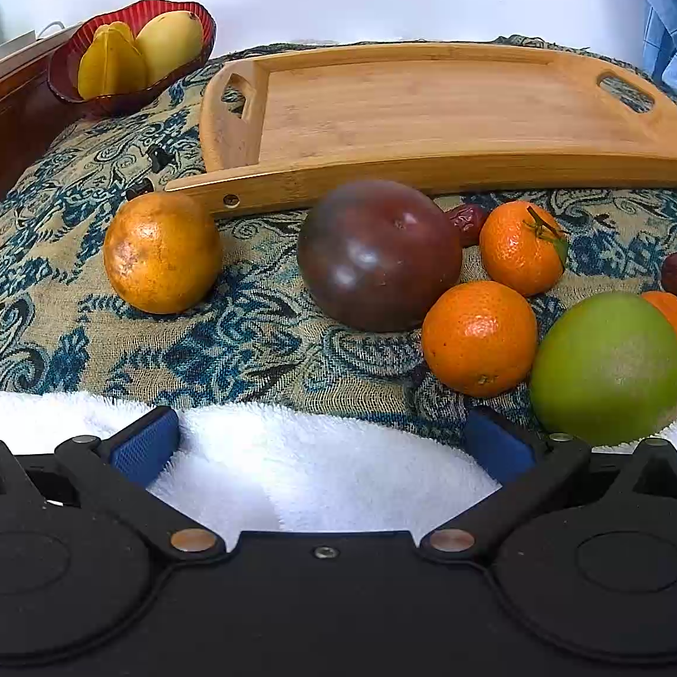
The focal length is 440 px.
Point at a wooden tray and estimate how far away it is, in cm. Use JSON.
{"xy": [427, 117], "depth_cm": 28.0}
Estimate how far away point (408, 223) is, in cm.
15.7
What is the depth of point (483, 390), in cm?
14.1
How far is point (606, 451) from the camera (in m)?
0.11
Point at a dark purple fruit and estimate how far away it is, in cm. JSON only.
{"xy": [378, 249], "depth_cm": 15.3}
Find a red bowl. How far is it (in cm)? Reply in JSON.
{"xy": [63, 66], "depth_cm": 41.9}
